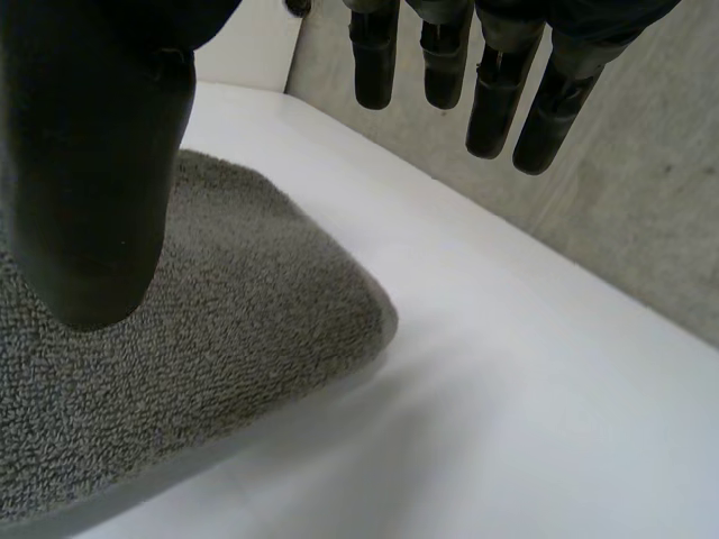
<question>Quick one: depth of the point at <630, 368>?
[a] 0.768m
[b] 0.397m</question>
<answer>[b] 0.397m</answer>
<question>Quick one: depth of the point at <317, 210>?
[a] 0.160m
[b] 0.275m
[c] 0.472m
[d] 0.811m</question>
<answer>[c] 0.472m</answer>
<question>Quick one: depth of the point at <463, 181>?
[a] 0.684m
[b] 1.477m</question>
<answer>[a] 0.684m</answer>
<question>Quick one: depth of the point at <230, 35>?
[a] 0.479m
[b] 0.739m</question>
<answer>[b] 0.739m</answer>
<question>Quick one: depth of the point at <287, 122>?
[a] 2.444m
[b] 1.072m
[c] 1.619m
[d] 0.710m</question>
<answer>[d] 0.710m</answer>
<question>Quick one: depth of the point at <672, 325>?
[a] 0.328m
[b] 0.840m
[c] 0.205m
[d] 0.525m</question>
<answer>[d] 0.525m</answer>
